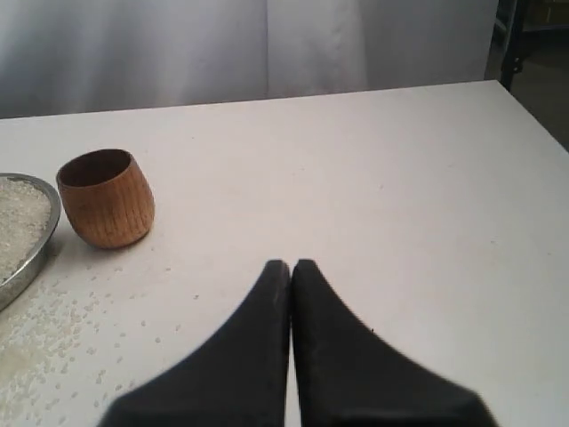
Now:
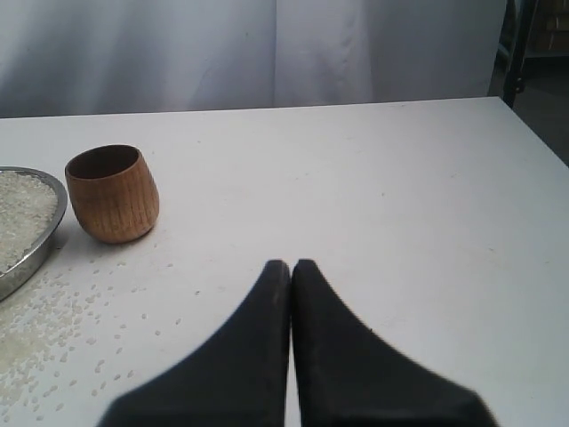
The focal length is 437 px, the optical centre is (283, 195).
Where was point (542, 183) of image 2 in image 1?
[541, 170]
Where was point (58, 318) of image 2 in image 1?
[57, 328]
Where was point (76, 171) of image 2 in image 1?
[68, 179]
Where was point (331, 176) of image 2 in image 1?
[327, 170]
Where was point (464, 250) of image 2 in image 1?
[463, 243]
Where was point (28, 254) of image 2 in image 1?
[23, 265]
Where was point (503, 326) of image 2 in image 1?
[503, 321]
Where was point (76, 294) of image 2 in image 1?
[74, 302]
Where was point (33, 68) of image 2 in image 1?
[22, 67]
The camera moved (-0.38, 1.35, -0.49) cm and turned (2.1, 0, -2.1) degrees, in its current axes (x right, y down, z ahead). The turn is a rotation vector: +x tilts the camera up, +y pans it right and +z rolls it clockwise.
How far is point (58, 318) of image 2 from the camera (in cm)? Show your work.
In image 1: (57, 328)
Lens distortion: small
Corrected for the turn = (57, 328) rotated by (-2.1, 0, 2.1) degrees = (49, 337)
Parallax in y = 337 − 318 = 19 px
Pixels from centre = 337 − 195 = 142 px
Depth = (focal length × move down − pixels from centre × move ahead) / parallax = (437 × 1.35 − 142 × (-0.49)) / 19 = (589.95 − (-69.58)) / 19 = 659.53 / 19 = 34.7 cm
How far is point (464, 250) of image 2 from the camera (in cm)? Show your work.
In image 1: (463, 243)
Lens distortion: small
Corrected for the turn = (463, 243) rotated by (-2.1, 0, 2.1) degrees = (462, 266)
Parallax in y = 266 − 250 = 16 px
Pixels from centre = 266 − 195 = 71 px
Depth = (focal length × move down − pixels from centre × move ahead) / parallax = (437 × 1.35 − 71 × (-0.49)) / 16 = (589.95 − (-34.79)) / 16 = 624.74 / 16 = 39.0 cm
